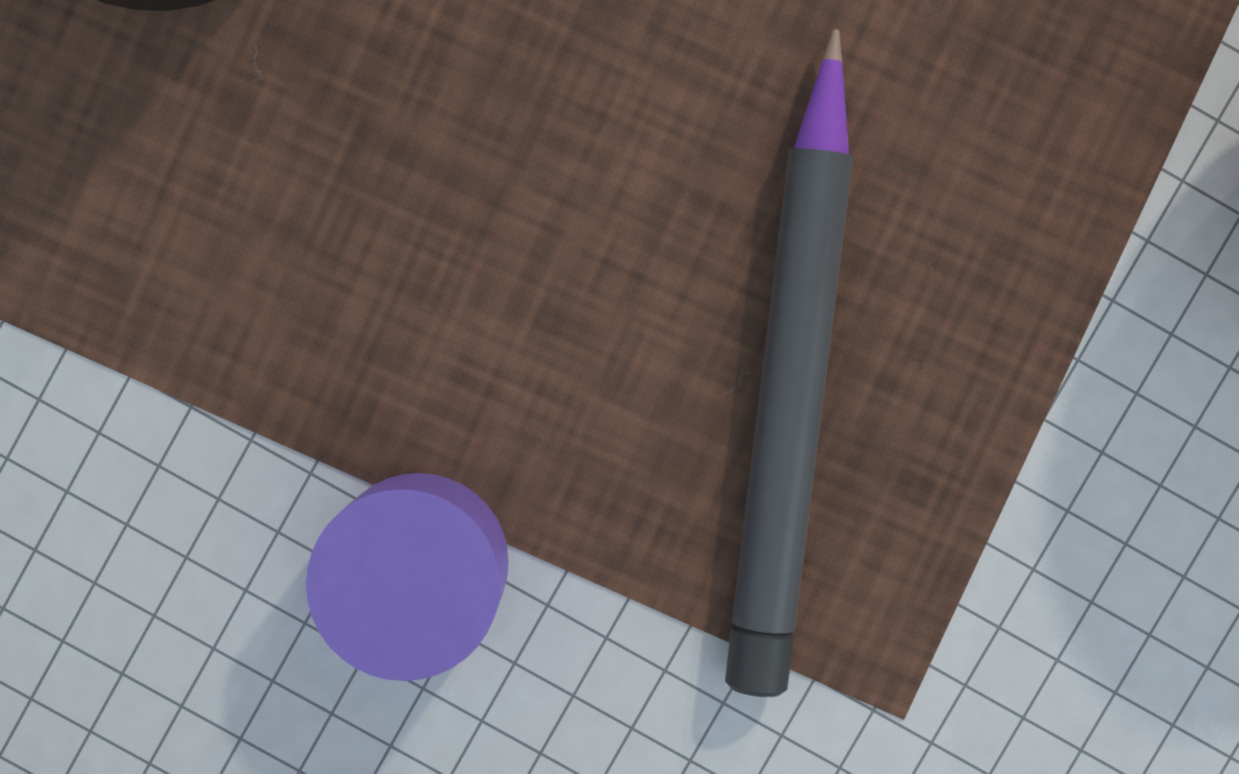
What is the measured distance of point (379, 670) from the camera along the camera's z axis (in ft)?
0.863

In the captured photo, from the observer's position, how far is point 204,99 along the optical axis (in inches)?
10.97

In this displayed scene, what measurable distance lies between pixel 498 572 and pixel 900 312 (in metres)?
0.082

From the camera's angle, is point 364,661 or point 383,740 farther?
point 383,740

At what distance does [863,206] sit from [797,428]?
4.0cm

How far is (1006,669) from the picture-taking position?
0.286m

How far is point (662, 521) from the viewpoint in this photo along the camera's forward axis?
284mm

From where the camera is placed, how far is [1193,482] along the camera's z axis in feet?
0.931

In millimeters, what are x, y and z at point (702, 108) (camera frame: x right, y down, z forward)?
(14, -47, 279)

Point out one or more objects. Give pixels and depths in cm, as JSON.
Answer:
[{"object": "cap", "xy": [407, 577], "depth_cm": 26.2}]

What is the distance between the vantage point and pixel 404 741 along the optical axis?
287 mm

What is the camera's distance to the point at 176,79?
278mm

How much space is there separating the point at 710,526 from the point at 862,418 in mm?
32

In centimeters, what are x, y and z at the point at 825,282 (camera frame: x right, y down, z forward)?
(3.4, -1.7, 27.1)

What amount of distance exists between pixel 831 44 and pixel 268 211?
9.9cm

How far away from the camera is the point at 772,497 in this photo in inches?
10.74

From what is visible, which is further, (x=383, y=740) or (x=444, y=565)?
(x=383, y=740)
